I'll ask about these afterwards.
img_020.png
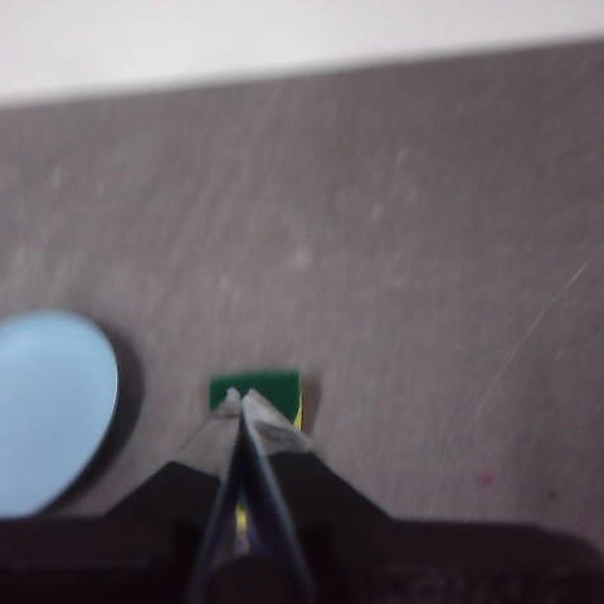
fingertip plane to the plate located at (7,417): 30 centimetres
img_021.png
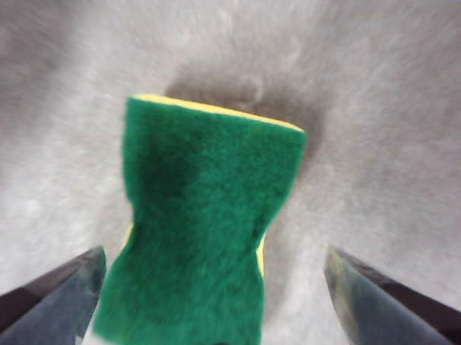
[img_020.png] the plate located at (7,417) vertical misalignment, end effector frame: down: 19 centimetres
